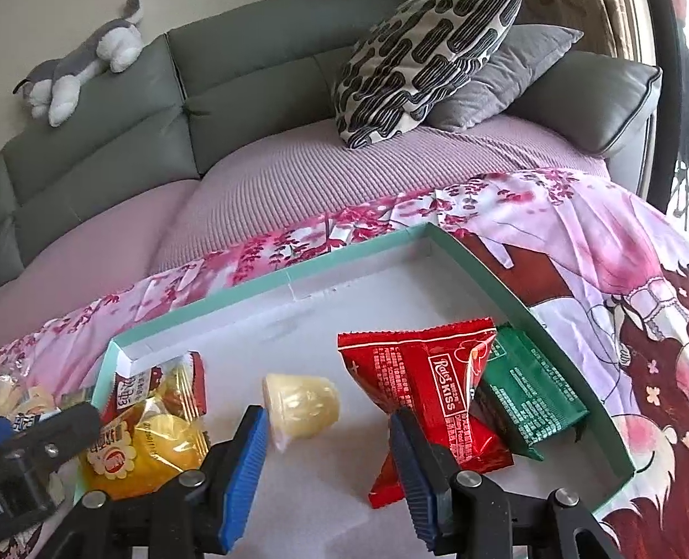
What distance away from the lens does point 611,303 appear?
19.5 cm

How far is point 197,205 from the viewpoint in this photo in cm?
54.1

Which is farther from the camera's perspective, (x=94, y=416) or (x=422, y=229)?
(x=422, y=229)

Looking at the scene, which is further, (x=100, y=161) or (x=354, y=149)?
(x=100, y=161)

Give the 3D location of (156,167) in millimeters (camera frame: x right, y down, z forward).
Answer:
(-527, -341, 834)

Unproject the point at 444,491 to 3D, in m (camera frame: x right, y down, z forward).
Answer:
(0.025, 0.049, 0.067)

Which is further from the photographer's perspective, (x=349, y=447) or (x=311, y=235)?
(x=311, y=235)

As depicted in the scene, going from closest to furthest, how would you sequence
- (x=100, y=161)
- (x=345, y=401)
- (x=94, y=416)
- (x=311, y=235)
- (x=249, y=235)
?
(x=94, y=416) < (x=345, y=401) < (x=311, y=235) < (x=249, y=235) < (x=100, y=161)

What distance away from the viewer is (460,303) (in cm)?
22.6

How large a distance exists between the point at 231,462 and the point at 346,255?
0.198 metres

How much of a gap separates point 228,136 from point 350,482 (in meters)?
0.909

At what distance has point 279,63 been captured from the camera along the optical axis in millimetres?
828

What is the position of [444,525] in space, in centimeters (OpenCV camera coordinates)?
(2.4, 5.4, 6.0)

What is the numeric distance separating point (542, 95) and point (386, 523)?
0.686 metres

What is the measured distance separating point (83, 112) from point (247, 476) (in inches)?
47.44

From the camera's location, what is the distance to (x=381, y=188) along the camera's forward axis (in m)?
0.409

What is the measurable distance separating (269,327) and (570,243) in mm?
270

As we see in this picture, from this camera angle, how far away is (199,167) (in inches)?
34.91

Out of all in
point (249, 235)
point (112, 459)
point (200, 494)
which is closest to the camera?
point (200, 494)

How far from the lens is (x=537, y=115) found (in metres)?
0.513

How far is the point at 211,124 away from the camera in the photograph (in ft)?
2.714

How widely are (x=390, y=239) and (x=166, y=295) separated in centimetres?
24.1

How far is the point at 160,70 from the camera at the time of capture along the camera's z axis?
803 millimetres
